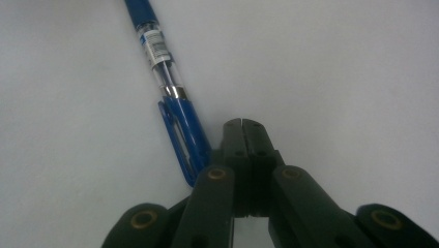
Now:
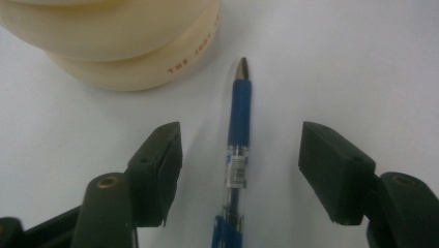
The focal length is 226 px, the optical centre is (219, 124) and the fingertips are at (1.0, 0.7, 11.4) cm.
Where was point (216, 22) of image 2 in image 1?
out of view
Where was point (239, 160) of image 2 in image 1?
[154, 34]
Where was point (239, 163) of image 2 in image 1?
[156, 37]
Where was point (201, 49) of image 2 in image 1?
out of view
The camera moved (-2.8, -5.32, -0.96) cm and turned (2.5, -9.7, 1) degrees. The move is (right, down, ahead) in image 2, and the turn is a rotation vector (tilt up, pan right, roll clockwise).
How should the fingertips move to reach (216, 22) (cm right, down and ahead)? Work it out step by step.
In image 1: out of view, so can't triangulate
Estimated depth ≈ 12.8 cm
Right of the camera = (x - centre x) * depth / focal length = (216 - 219) * 12.8 / 226 = -0.2 cm
Down from the camera = (y - centre y) * depth / focal length = (22 - 124) * 12.8 / 226 = -5.8 cm
From the fingertips = (right, down, depth) - fingertips = (-0.2, -5.8, 12.8) - (1.0, 0.7, 11.4) = (-1.2, -6.5, 1.4) cm
Between the fingers? no
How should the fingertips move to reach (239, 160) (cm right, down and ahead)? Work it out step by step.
In image 1: (154, 34)
Lens distortion: small
Without the rotation = (154, 34) rotated by (-2.5, 9.7, -1) degrees = (193, 49)
Parallax in y = 49 - 160 = -111 px
Pixels from centre = 49 - 124 = -75 px
Depth = (focal length * move down - pixels from centre * move ahead) / parallax = (226 * (-5.32) - (-75) * (-0.96)) / (-111) = (-1202.32 - 72) / (-111) = -1274.32 / (-111) = 11.5 cm
Right of the camera = (x - centre x) * depth / focal length = (239 - 219) * 11.5 / 226 = 1.0 cm
Down from the camera = (y - centre y) * depth / focal length = (160 - 124) * 11.5 / 226 = 1.8 cm
From the fingertips = (right, down, depth) - fingertips = (1.0, 1.8, 11.5) - (1.0, 0.7, 11.4) = (0.0, 1.1, 0.1) cm
Between the fingers? maybe
